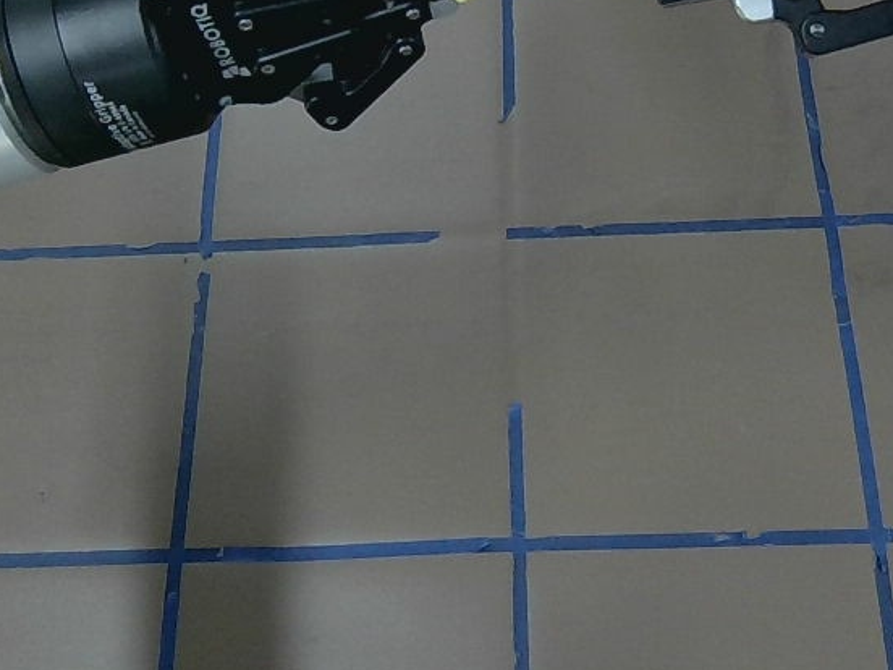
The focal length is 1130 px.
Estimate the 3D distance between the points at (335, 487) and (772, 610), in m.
0.313
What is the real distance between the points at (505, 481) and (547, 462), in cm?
3.3
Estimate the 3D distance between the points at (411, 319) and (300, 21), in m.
0.470
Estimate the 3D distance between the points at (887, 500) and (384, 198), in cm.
43.6
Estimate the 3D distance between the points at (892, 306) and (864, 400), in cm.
7.7
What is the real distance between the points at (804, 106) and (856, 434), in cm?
27.1
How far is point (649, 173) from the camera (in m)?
0.901
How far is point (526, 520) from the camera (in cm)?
79.3
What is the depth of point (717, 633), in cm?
75.4
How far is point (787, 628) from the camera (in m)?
0.754
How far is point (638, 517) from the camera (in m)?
0.790
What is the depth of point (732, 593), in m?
0.767
